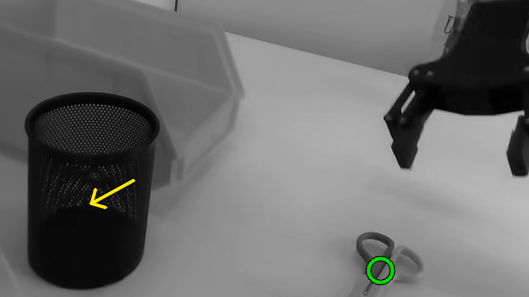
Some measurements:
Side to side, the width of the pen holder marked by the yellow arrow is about 3.0 inches.
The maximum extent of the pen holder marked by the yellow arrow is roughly 5.0 inches.
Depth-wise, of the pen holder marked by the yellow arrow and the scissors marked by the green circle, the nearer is the pen holder.
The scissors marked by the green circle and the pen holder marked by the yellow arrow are 8.6 inches apart.
